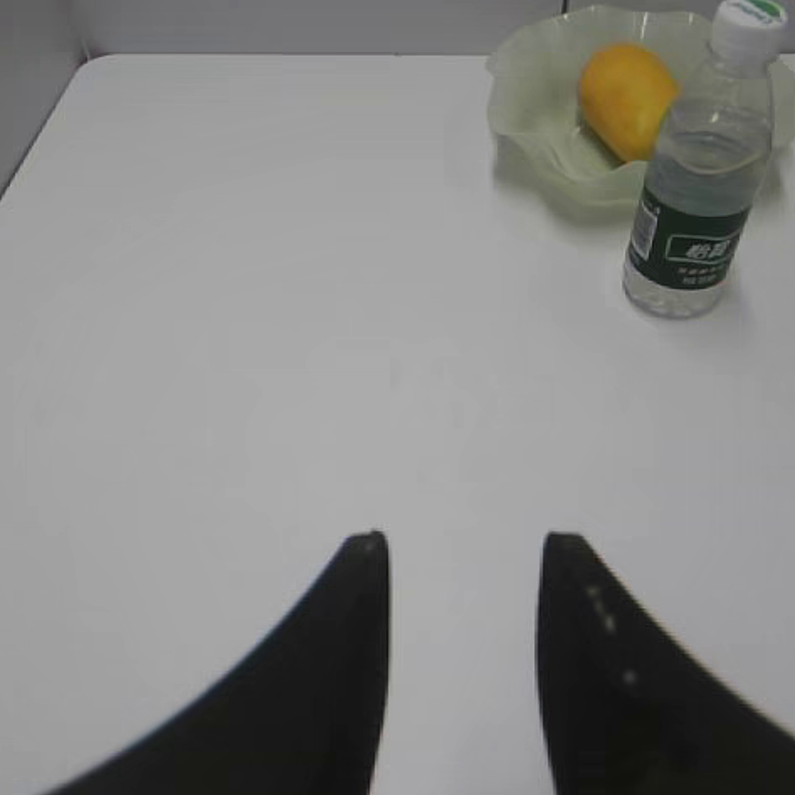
Tell me the gap between the fingertips and the bottle.
34.0 centimeters.
